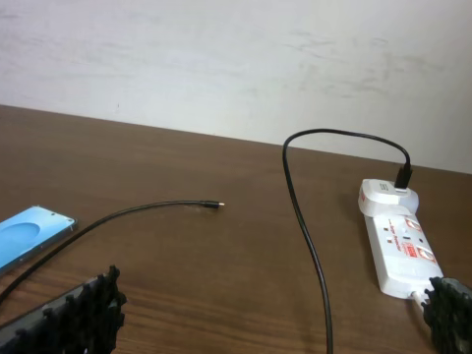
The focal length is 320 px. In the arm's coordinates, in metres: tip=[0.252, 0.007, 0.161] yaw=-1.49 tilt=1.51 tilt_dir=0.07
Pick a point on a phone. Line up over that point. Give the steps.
Phone: at (8, 245)
Going straight down, the gripper lands: below the image
Error right in the image ≈ -0.253 m
Error up in the image ≈ 0.178 m
Image right, in the arm's axes = (cos(yaw), sin(yaw)) = (cos(-1.49), sin(-1.49)) = (0.081, -0.997)
Image up, in the arm's axes = (-sin(yaw), cos(yaw)) = (0.997, 0.081)
Move = error right × image right + error up × image up = -0.253 × (0.081, -0.997) + 0.178 × (0.997, 0.081) = (0.157, 0.267) m
New position = tip + move = (0.252, 0.007) + (0.157, 0.267) = (0.409, 0.274) m
Distance to move = √(0.157² + 0.267²) = 0.310 m
Lined up before moving (within 0.02 m)? 0.310 ≥ 0.02, so no
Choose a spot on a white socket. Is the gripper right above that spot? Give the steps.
White socket: at (402, 241)
Going straight down, the gripper lands: below the image
Error right in the image ≈ 0.158 m
Error up in the image ≈ 0.217 m
Image right, in the arm's axes = (cos(yaw), sin(yaw)) = (cos(-1.49), sin(-1.49)) = (0.081, -0.997)
Image up, in the arm's axes = (-sin(yaw), cos(yaw)) = (0.997, 0.081)
Move = error right × image right + error up × image up = 0.158 × (0.081, -0.997) + 0.217 × (0.997, 0.081) = (0.229, -0.140) m
New position = tip + move = (0.252, 0.007) + (0.229, -0.140) = (0.481, -0.133) m
Distance to move = √(0.229² + (-0.140)²) = 0.268 m
Lined up (within 0.02 m)? 0.268 ≥ 0.02, so no
